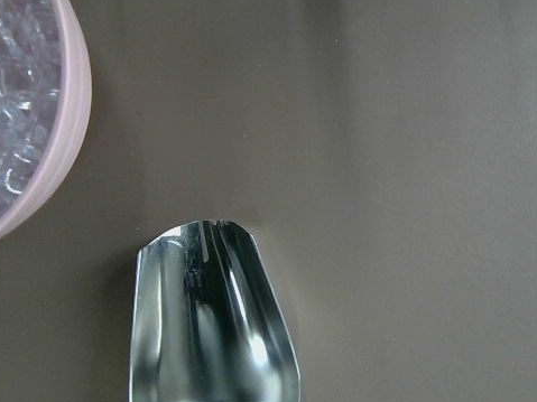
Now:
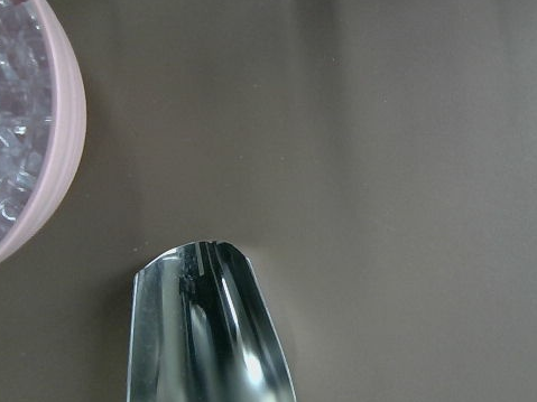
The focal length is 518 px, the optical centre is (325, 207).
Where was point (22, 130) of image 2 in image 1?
[27, 105]
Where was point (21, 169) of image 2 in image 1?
[27, 142]
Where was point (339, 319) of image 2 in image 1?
[341, 299]
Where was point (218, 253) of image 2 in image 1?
[221, 232]
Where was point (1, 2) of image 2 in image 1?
out of view
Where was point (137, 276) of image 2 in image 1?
[140, 252]
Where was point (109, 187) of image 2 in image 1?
[111, 167]
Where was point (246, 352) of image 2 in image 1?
[249, 331]
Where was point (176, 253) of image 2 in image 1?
[179, 232]
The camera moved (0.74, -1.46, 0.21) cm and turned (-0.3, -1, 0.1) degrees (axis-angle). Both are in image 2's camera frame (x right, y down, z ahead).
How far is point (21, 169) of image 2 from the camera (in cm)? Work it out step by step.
Same point in image 1: (27, 142)
Lens distortion: small
Without the rotation = (27, 142) rotated by (0.3, 1, -0.1) degrees = (39, 140)
Parallax in y = 140 − 169 = -29 px
Pixels from centre = 140 − 207 = -67 px
Depth = (focal length × move down − pixels from centre × move ahead) ÷ parallax = (518 × (-1.46) − (-67) × 0.21) ÷ (-29) = (-756.28 − (-14.07)) ÷ (-29) = -742.21 ÷ (-29) = 25.6 cm
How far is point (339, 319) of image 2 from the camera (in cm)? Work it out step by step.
Same point in image 1: (341, 299)
Lens distortion: small
Without the rotation = (341, 299) rotated by (0.3, 1, -0.1) degrees = (350, 296)
Parallax in y = 296 − 319 = -23 px
Pixels from centre = 296 − 207 = 89 px
Depth = (focal length × move down − pixels from centre × move ahead) ÷ parallax = (518 × (-1.46) − 89 × 0.21) ÷ (-23) = (-756.28 − 18.69) ÷ (-23) = -774.97 ÷ (-23) = 33.7 cm
